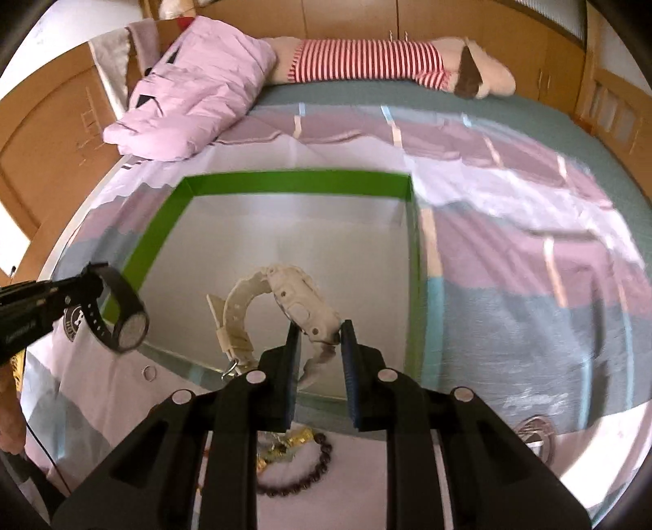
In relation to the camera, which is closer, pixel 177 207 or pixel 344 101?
pixel 177 207

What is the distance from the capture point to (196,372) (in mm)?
211

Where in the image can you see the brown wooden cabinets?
(468, 20)

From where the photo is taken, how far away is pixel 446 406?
0.211ft

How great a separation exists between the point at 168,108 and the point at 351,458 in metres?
0.744

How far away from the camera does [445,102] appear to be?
0.540 m

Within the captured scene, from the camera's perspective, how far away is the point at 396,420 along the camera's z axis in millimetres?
57

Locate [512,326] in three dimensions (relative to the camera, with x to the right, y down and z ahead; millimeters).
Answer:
(195, 63, 197)

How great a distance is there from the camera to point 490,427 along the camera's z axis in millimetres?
49

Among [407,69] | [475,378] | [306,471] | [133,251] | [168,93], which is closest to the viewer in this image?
[306,471]

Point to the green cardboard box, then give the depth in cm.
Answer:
[294,181], 26.4 cm

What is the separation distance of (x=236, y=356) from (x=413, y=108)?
64.0 centimetres

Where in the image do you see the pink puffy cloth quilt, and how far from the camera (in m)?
[195,89], 0.436 m

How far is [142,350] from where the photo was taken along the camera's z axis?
22.7 centimetres

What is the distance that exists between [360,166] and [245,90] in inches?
17.38

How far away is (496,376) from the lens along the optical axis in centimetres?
17.5

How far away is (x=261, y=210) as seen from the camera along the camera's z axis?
1.015 feet

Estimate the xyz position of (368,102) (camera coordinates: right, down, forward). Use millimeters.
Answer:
(119, -414, 535)

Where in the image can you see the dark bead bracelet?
(309, 468)

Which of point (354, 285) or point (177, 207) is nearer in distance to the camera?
point (354, 285)

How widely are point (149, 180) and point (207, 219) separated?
26.5cm

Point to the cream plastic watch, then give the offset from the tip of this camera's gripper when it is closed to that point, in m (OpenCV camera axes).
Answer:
(301,310), offset (-0.010, -0.017, -0.021)
